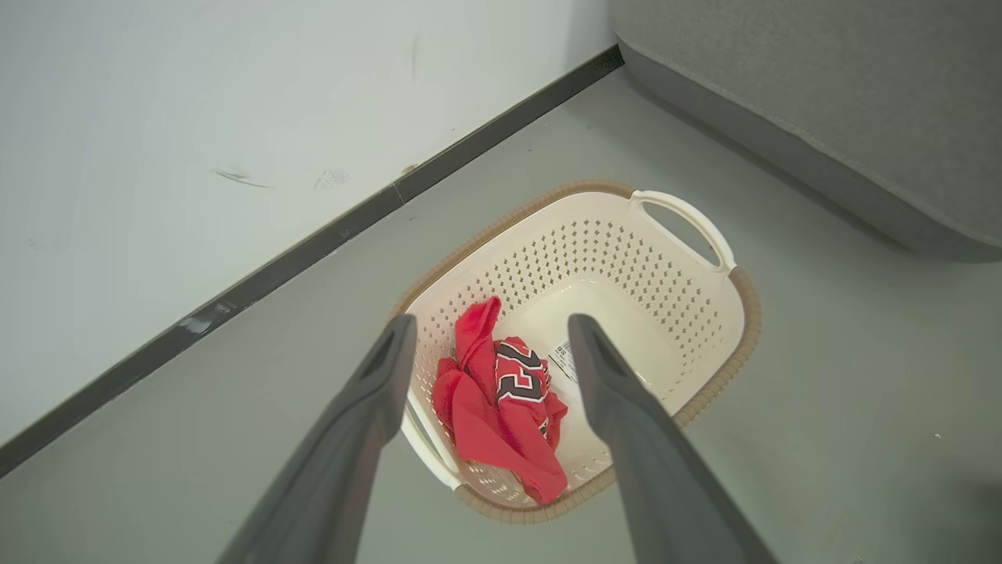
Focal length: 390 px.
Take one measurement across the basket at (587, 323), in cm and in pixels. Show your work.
Actual span ~ 29.9 cm
Edge pixels: (419, 457), (712, 225)
Span in the image = sqrt((712 - 419)**2 + (457 - 225)**2) = 374 px
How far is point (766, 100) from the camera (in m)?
0.43
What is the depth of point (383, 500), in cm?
41.8
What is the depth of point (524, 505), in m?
0.27
